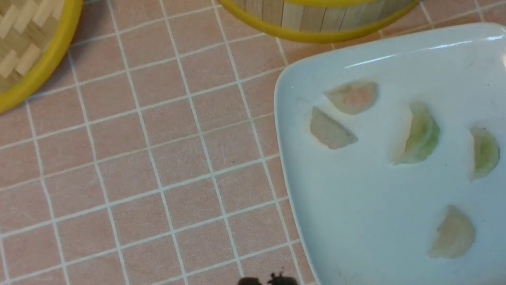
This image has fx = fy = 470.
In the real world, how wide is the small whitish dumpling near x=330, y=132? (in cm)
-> 2.3 cm
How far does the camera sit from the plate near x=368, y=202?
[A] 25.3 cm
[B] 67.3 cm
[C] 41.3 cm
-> C
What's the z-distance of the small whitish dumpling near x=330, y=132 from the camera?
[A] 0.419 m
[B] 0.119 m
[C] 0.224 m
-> A
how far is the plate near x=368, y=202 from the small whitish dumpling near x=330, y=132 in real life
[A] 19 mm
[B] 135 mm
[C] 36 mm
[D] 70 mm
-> D
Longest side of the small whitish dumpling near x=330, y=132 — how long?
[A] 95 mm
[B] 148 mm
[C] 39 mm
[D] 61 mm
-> C
